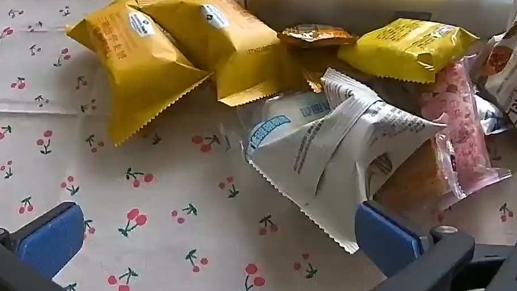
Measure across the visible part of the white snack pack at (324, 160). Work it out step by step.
Actual span ≈ 7.3 cm
Opposite edges: (295, 202), (374, 92)
Span in pixels = √((374 - 295)² + (202 - 92)²) = 135 px
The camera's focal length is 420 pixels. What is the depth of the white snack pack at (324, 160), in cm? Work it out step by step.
Depth = focal length · actual span / span in pixels = 420 · 7.3 / 135 = 22.7 cm
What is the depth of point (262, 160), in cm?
23.2
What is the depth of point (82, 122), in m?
0.287
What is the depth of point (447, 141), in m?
0.212
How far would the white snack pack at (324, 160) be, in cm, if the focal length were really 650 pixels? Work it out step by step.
Depth = focal length · actual span / span in pixels = 650 · 7.3 / 135 = 35.1 cm
